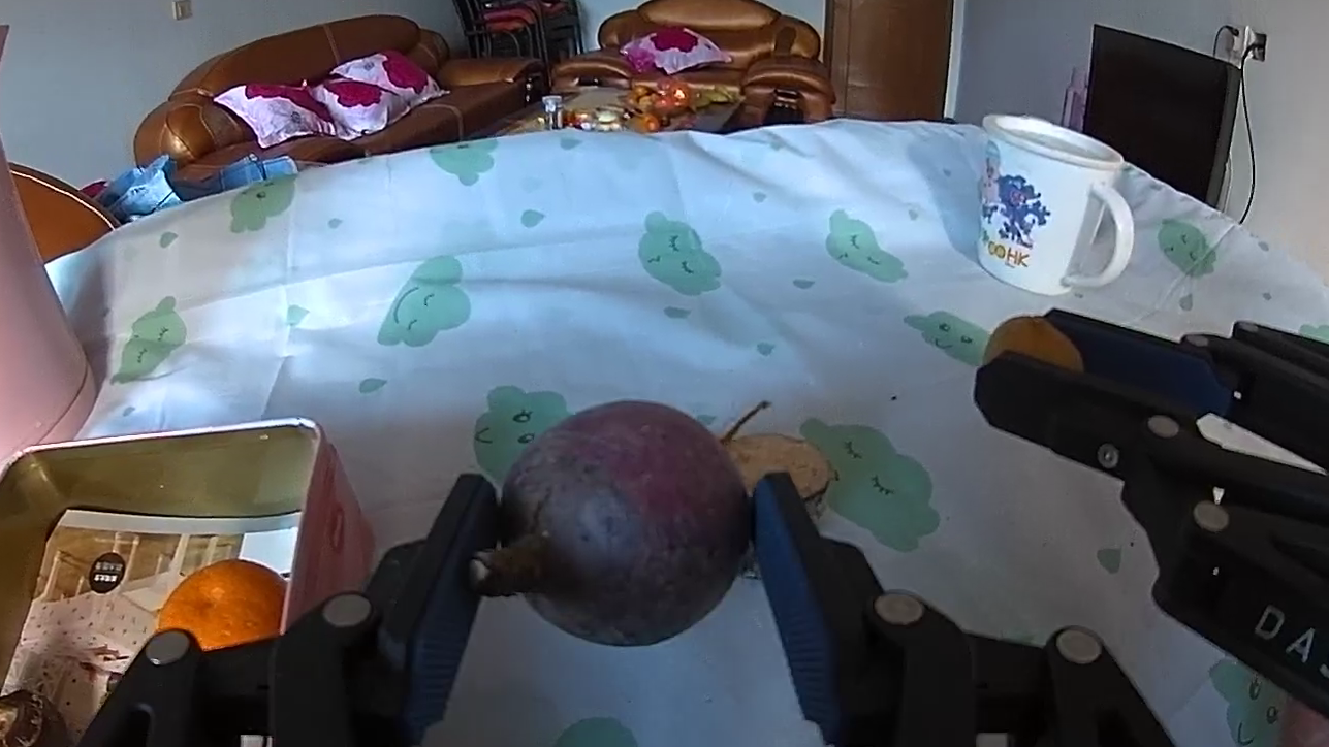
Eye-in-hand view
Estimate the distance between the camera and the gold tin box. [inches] 7.2
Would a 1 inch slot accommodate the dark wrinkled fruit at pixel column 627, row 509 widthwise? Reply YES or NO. NO
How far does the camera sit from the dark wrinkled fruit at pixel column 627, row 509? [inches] 4.1
